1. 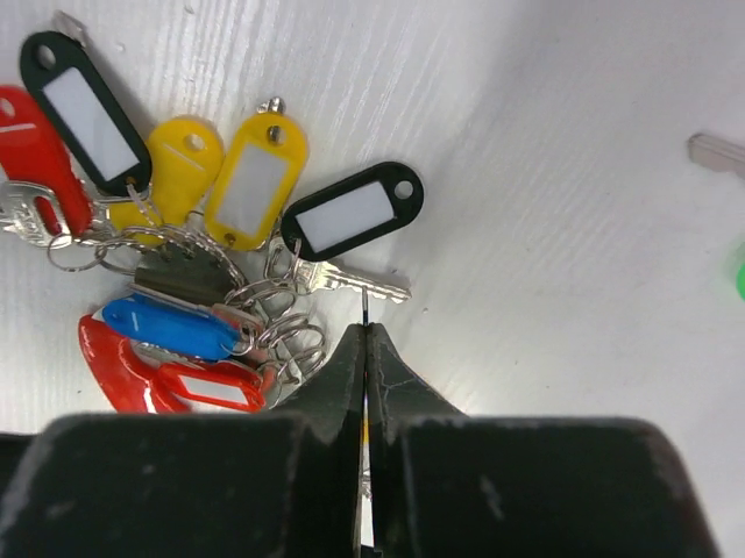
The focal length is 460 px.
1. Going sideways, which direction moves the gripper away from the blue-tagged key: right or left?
Right
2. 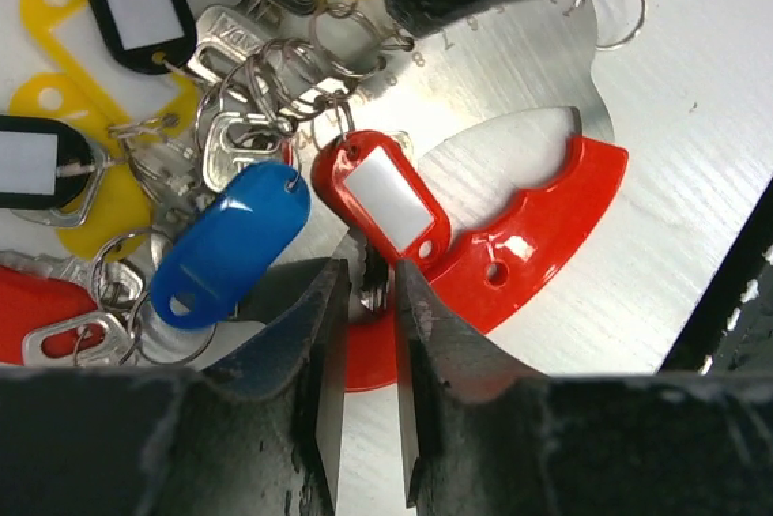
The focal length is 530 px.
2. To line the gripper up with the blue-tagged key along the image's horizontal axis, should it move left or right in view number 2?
Left
